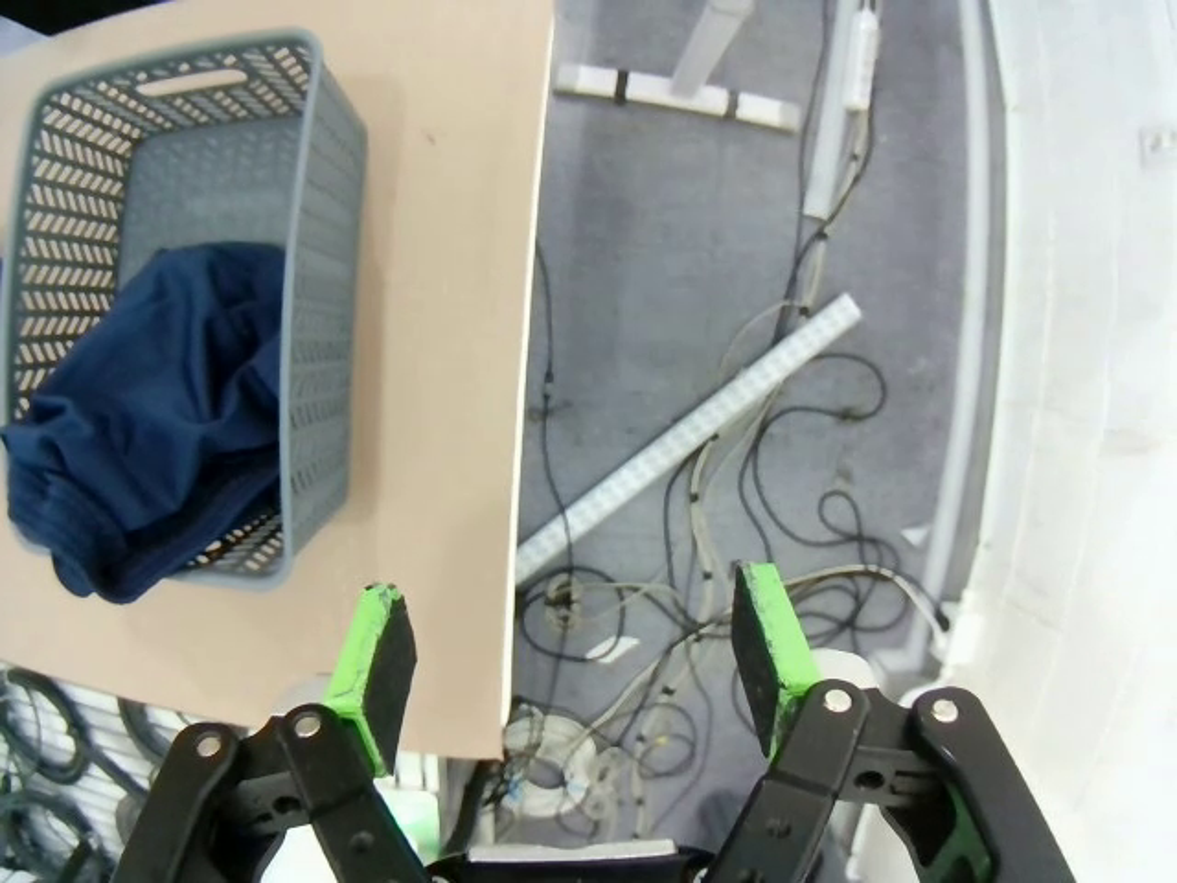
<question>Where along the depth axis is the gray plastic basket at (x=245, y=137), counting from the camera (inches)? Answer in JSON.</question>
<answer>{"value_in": 15.7}</answer>
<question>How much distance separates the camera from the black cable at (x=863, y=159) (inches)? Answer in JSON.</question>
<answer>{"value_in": 50.3}</answer>
